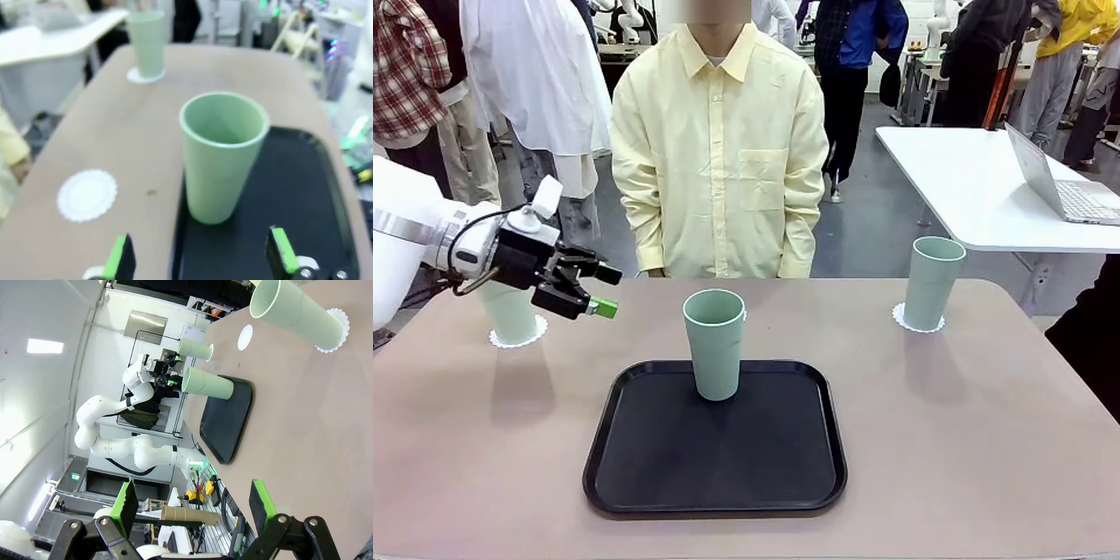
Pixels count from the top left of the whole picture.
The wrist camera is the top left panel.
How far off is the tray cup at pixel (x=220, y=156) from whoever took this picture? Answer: roughly 21.8 centimetres
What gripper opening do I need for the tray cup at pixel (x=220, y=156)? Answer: roughly 7.6 centimetres
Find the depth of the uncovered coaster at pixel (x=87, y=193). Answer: roughly 37.0 centimetres
